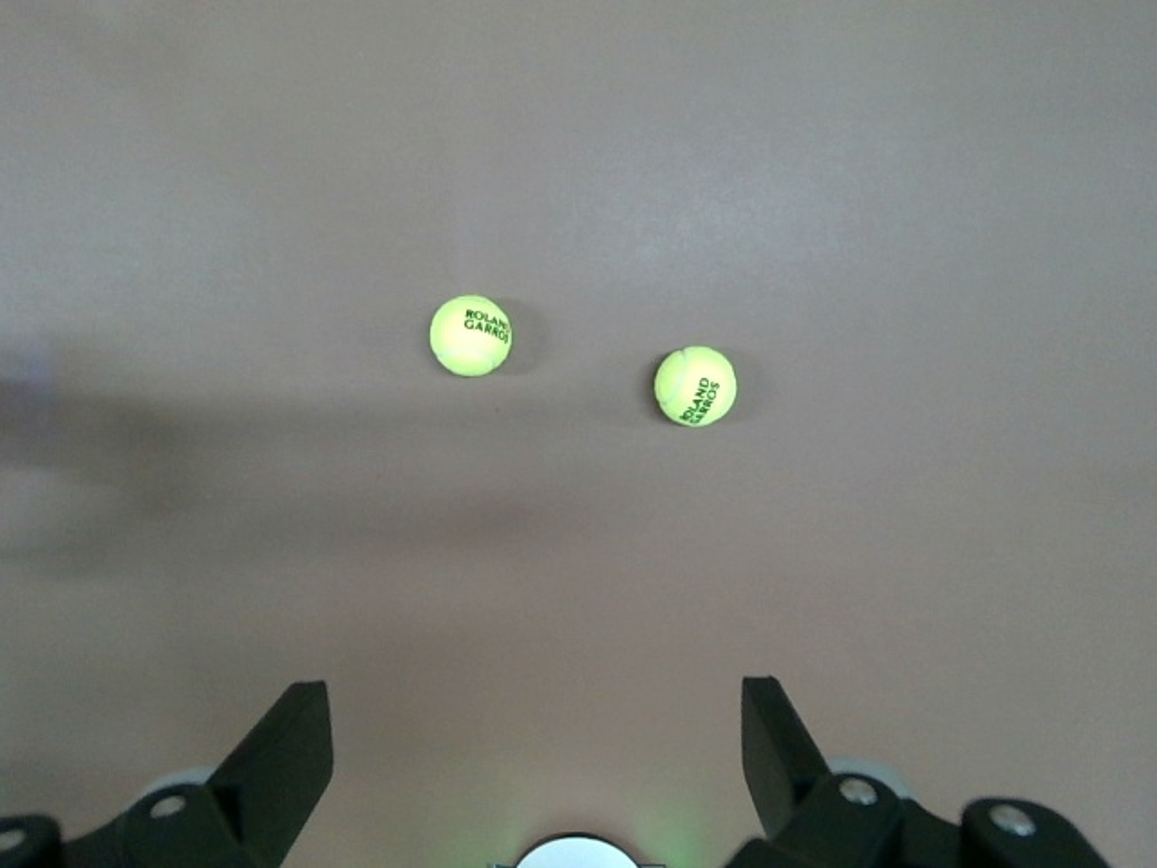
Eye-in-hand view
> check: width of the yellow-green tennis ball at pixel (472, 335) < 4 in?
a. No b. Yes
b.
